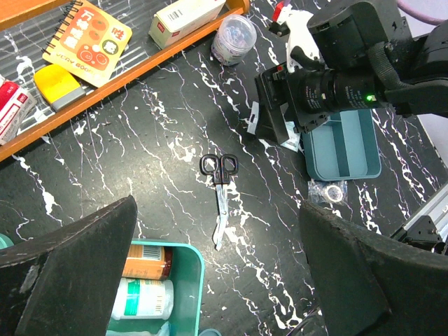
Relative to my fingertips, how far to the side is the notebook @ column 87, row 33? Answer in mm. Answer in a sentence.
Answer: I need to move sideways to line up with the notebook @ column 87, row 33, and the move is 179 millimetres left.
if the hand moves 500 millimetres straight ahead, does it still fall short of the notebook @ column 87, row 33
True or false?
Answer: false
